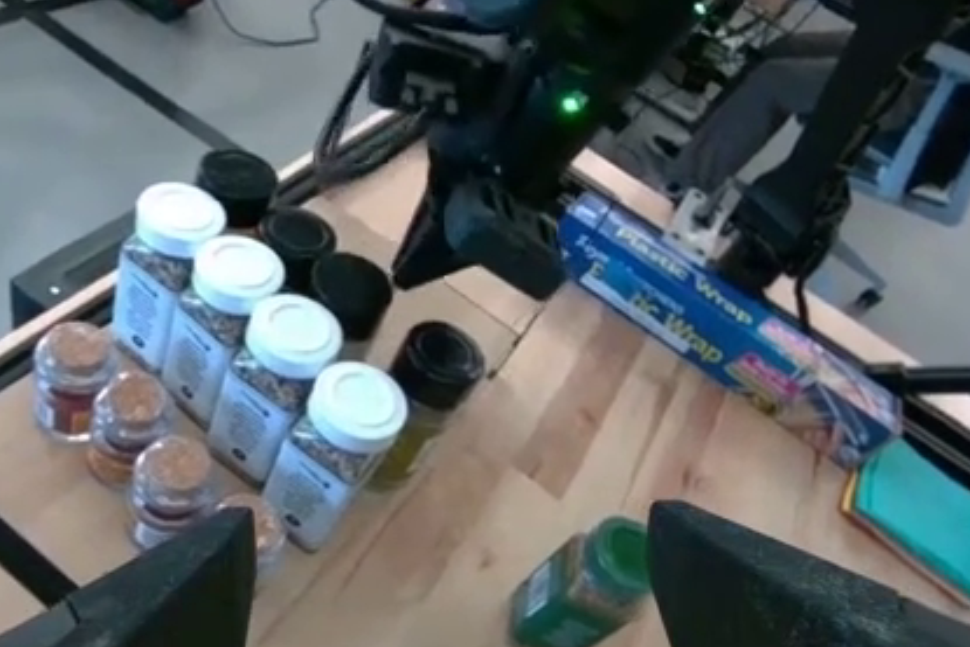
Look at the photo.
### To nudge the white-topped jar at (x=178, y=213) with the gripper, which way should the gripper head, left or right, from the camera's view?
left

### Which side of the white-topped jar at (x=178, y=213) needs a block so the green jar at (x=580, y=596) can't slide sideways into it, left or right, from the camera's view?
right

